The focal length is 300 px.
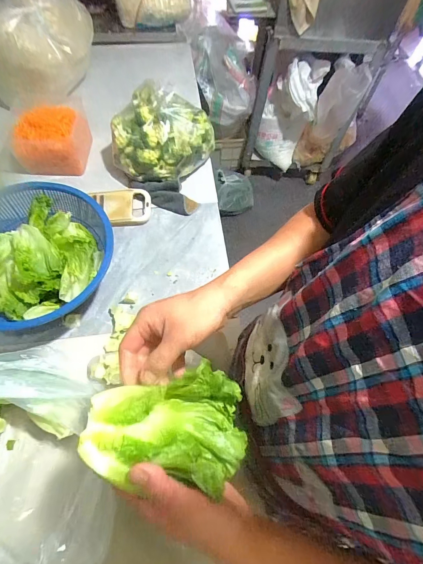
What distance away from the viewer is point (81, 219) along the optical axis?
0.718m

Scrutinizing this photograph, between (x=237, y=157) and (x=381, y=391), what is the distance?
199.3 centimetres

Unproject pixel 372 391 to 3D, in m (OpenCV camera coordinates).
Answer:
(0.121, 0.082, 0.229)

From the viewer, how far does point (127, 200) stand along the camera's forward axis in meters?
0.831

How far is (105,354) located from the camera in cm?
64.6

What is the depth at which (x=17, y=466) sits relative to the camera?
555 mm

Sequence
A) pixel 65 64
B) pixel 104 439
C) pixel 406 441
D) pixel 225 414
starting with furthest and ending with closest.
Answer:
pixel 65 64
pixel 225 414
pixel 104 439
pixel 406 441

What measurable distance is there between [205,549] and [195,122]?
2.832 feet

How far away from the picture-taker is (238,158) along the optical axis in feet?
6.583

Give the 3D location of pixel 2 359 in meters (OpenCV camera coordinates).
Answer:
(-0.374, 0.139, 0.546)

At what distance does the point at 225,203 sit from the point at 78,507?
161.0 cm

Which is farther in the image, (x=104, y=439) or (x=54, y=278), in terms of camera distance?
(x=54, y=278)

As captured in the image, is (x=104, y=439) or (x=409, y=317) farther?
(x=104, y=439)

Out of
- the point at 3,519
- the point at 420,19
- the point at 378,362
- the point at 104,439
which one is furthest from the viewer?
the point at 420,19

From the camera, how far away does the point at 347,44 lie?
1469 millimetres

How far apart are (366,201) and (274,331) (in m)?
0.190

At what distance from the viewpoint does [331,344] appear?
263mm

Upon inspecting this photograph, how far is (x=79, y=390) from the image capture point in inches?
22.68

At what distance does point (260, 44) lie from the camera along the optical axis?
1.433 m

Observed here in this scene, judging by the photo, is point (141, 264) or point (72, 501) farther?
point (141, 264)

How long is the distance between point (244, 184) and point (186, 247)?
1.287 metres

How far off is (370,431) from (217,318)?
0.187 meters

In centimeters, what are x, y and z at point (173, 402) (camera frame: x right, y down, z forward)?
(-4.3, 13.9, 35.1)
